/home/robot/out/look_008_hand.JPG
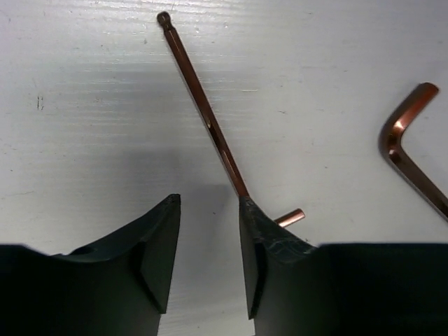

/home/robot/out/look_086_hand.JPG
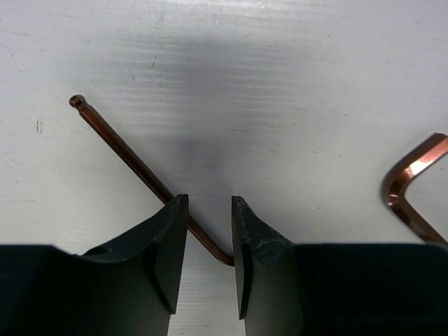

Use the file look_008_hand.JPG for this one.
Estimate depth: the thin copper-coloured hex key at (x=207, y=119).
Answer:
Approximately 14.8 centimeters.
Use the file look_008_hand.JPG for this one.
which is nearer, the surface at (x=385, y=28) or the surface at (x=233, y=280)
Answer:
It looks like the surface at (x=385, y=28) is nearer.
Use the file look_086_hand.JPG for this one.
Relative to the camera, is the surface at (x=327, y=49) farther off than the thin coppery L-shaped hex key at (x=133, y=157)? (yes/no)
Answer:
no
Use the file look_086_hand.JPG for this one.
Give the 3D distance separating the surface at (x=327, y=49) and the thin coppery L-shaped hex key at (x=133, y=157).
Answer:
Somewhere around 11.2 centimeters.
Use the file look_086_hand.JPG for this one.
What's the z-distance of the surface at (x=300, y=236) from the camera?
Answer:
18.3 centimeters.
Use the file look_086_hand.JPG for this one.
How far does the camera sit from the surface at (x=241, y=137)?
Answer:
Looks like 14.8 centimeters.
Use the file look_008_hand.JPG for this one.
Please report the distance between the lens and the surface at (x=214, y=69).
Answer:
I'd say 13.9 centimeters.
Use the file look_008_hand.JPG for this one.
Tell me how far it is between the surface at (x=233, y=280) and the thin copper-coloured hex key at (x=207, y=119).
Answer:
12.5 centimeters
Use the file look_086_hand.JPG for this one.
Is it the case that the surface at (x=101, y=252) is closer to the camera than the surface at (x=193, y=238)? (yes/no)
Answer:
yes
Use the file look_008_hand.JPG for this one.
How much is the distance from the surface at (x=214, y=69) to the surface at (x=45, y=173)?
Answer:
Looks like 10.3 centimeters.
